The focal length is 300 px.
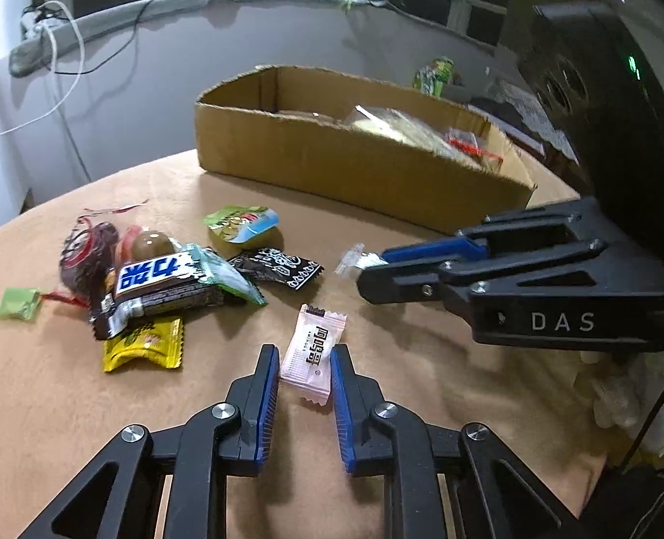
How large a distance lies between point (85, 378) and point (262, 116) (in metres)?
0.18

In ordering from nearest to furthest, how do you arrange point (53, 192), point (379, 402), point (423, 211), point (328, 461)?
point (379, 402) < point (328, 461) < point (423, 211) < point (53, 192)

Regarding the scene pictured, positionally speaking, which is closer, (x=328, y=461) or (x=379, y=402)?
(x=379, y=402)

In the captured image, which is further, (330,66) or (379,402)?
(330,66)

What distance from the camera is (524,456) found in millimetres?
110

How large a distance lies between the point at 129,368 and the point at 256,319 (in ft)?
0.23

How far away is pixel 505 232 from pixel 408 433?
11.2 cm

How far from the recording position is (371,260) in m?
0.15

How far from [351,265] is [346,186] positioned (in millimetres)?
77

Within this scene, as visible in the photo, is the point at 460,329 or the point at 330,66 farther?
the point at 330,66

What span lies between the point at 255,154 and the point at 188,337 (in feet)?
0.44

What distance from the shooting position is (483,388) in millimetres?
136

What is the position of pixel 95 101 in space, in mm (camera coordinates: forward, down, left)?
(386, -344, 458)

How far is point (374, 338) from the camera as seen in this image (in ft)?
0.49

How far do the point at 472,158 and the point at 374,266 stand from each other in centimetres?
18.1

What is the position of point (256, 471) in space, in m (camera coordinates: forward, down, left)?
(0.061, 0.051, 0.018)

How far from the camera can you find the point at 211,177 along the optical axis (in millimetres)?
219

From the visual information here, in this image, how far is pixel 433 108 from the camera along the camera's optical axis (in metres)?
0.28

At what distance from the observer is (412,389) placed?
13.2 centimetres

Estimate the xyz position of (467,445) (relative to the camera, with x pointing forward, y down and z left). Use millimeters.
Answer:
(61, 44, -35)

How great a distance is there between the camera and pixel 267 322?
14.6 centimetres

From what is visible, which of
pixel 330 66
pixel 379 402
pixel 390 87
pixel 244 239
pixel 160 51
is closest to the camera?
pixel 379 402

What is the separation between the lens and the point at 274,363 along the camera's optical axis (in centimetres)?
9.9
